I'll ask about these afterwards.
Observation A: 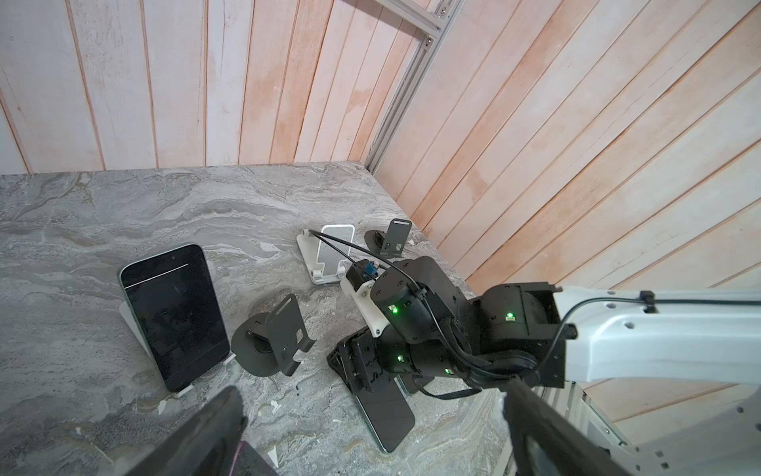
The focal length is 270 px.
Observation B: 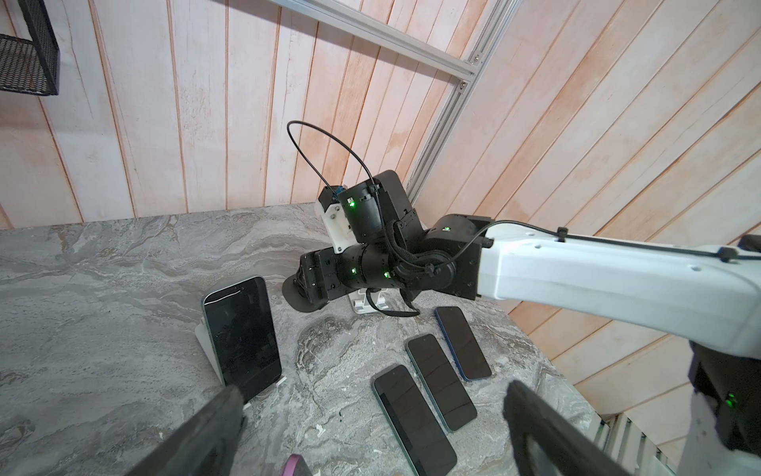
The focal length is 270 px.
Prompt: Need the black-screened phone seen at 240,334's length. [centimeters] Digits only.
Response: 14.2

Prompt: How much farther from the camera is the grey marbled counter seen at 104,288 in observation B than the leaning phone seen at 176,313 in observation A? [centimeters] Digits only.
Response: 10.2

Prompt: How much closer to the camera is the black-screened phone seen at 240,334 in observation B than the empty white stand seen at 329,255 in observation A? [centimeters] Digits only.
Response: 14.9

